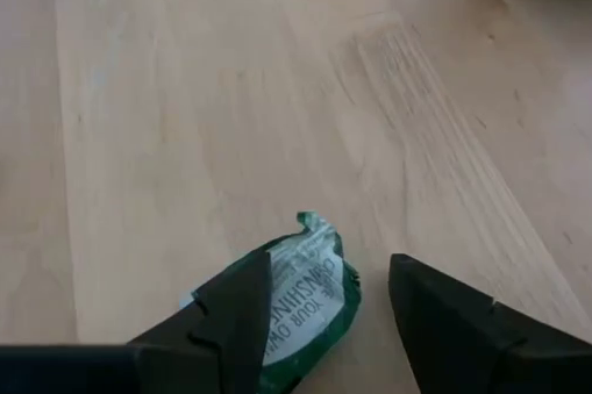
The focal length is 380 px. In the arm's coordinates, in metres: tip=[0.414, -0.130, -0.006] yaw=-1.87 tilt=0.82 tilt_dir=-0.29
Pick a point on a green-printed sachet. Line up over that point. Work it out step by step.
Green-printed sachet: pixel (308, 289)
Where the gripper would land: (329, 268)
Offset right in the picture ≈ -0.006 m
Offset up in the picture ≈ -0.009 m
Picture right, in the arm's axes = (cos(yaw), sin(yaw)) = (cos(-1.87), sin(-1.87)) = (-0.295, -0.956)
Picture up, in the arm's axes = (-sin(yaw), cos(yaw)) = (0.956, -0.295)
Move = offset right × picture right + offset up × picture up = -0.006 × (-0.295, -0.956) + (-0.009) × (0.956, -0.295) = (-0.007, 0.008) m
New position = tip + move = (0.414, -0.130) + (-0.007, 0.008) = (0.407, -0.122) m
Length of the move = √((-0.007)² + 0.008²) = 0.011 m
Lined up already (within 0.02 m)? 0.011 < 0.02, so yes
